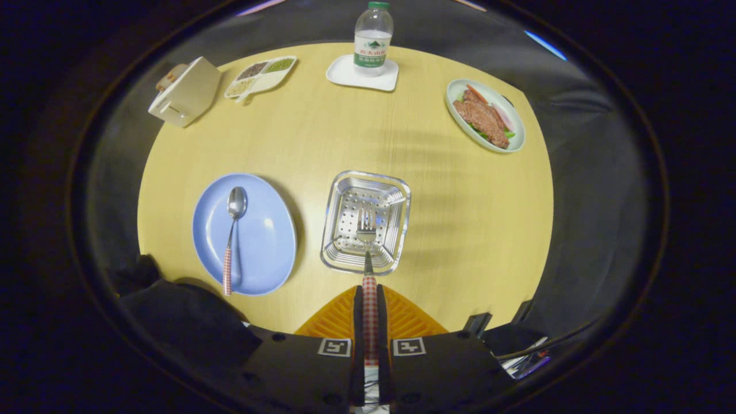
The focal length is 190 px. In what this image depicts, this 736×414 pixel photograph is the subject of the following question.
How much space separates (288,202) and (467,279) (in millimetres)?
330

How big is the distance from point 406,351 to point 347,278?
22.5 centimetres

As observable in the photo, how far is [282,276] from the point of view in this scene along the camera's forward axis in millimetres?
237

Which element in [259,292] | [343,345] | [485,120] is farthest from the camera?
[485,120]

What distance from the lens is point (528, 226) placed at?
29.5 centimetres

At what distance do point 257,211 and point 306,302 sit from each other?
181 millimetres

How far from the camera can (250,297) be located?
9.69 inches

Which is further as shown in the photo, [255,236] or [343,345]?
[255,236]

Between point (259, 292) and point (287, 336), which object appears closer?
point (287, 336)

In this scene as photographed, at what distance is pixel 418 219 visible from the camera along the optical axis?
0.906 feet

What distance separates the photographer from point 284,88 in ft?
0.845

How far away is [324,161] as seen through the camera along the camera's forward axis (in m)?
0.267

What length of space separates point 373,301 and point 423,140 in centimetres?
27.6

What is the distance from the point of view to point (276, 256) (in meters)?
0.253

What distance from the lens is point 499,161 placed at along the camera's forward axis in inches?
11.42

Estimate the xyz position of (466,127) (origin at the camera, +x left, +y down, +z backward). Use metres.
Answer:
(-0.161, -0.171, -0.258)

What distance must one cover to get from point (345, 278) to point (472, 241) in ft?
0.715

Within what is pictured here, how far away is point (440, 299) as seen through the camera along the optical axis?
27.6 centimetres

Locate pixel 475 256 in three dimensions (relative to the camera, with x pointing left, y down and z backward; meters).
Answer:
(-0.180, 0.082, -0.283)

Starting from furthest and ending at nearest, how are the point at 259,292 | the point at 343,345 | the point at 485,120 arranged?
the point at 485,120 > the point at 259,292 > the point at 343,345

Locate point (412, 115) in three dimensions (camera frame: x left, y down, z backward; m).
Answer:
(-0.071, -0.195, -0.277)

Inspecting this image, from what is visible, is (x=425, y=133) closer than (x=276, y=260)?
No

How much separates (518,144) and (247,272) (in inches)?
22.53
